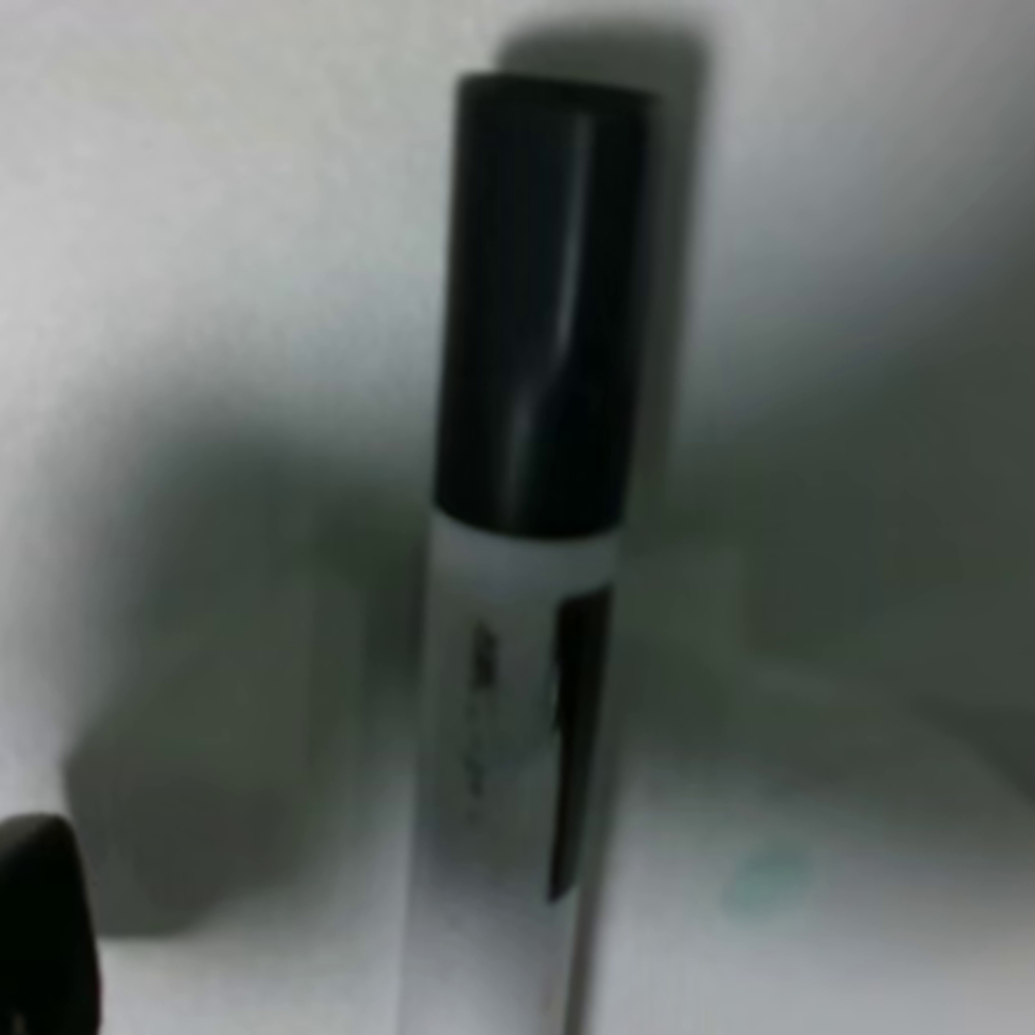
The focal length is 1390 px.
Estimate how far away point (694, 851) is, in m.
0.12
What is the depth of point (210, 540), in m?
0.11
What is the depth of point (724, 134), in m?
0.10
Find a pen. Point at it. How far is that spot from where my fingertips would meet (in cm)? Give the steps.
Where the fingertips would meet: at (639, 902), depth: about 12.4 cm
Pen: at (549, 150), depth: about 8.8 cm
Ahead = object depth - fingertip depth = 8.8 - 12.4 = -3.6 cm
Right of the fingertips: about -0.7 cm
Down from the fingertips: about -5.6 cm
Distance = sqrt(ahead^2 + right^2 + down^2) = sqrt((-3.6)^2 + (-0.7)^2 + (-5.6)^2) = 6.7 cm
